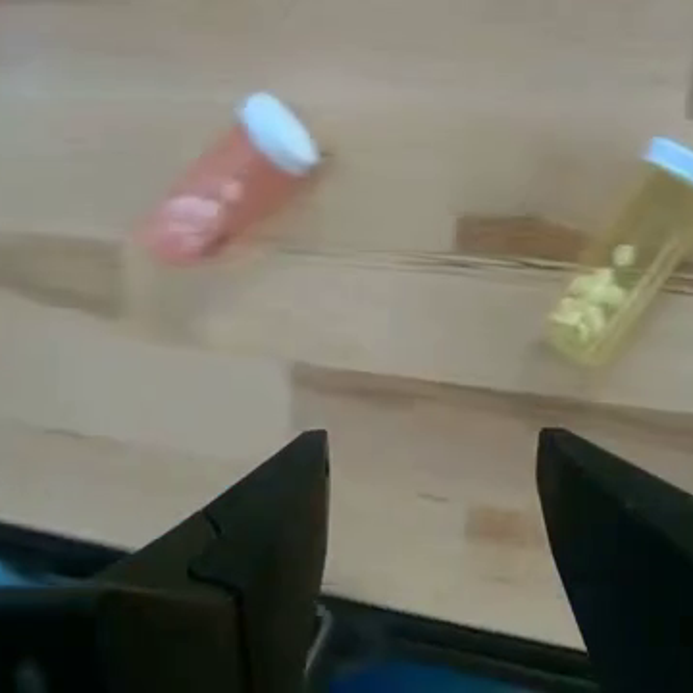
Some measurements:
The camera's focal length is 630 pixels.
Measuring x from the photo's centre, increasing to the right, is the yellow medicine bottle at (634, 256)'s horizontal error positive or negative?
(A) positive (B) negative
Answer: (A) positive
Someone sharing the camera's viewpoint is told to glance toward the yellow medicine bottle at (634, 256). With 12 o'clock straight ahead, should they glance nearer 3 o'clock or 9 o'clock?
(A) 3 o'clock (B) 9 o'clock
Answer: (A) 3 o'clock
